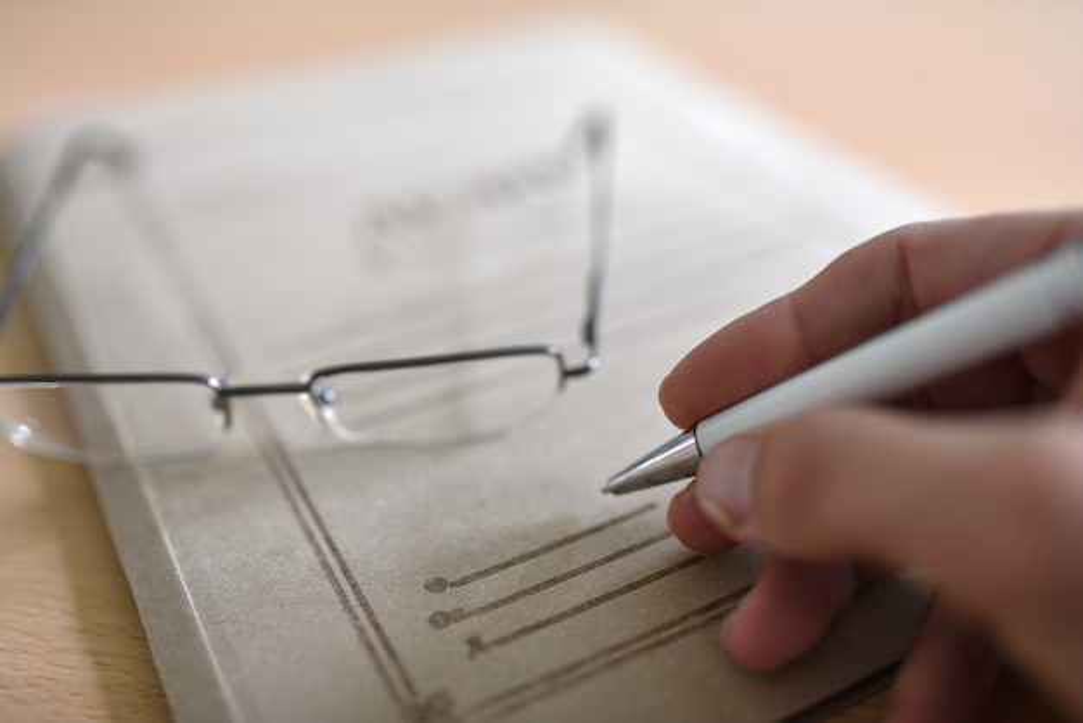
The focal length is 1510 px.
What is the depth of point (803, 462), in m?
0.206
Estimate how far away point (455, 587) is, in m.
0.251
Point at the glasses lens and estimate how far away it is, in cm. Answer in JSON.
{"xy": [438, 398], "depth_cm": 30.6}
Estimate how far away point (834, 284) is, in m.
0.256
